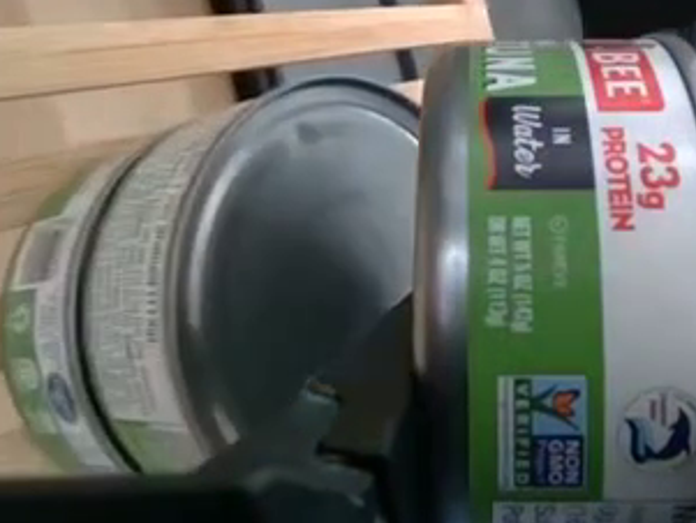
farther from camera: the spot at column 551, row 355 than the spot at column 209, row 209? nope
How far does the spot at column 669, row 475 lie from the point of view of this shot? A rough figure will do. Estimated at 0.07 m.
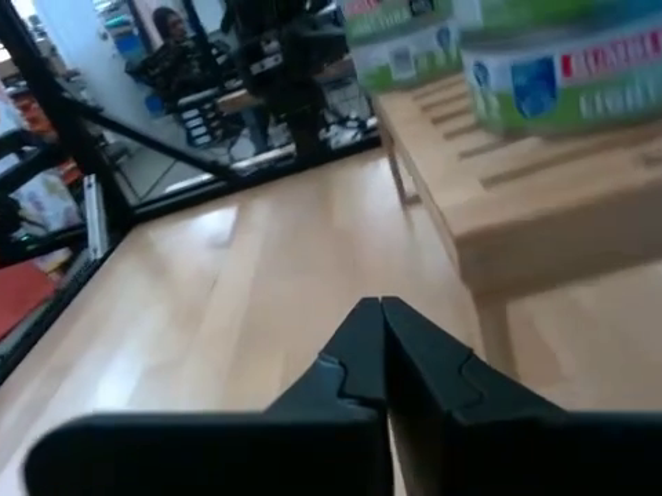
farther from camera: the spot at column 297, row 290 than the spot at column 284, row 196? nope
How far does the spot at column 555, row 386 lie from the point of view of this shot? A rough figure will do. Estimated at 0.28 m.
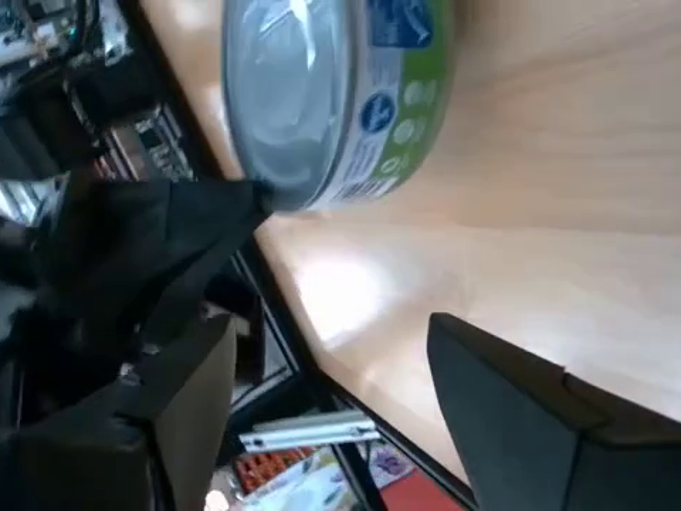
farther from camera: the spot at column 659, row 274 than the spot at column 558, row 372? yep
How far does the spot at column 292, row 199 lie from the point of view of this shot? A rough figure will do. Estimated at 0.15 m.
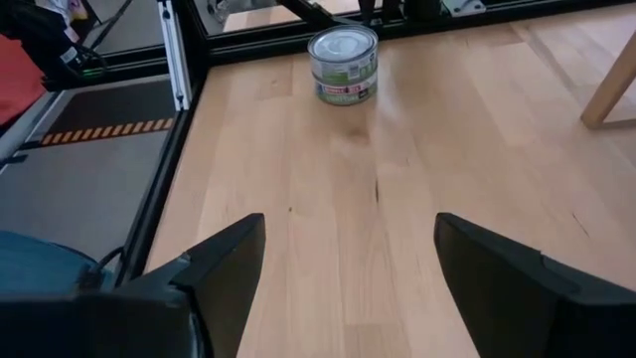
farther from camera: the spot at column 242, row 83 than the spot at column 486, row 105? yep
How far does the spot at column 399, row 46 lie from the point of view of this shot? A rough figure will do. Estimated at 0.50 m.
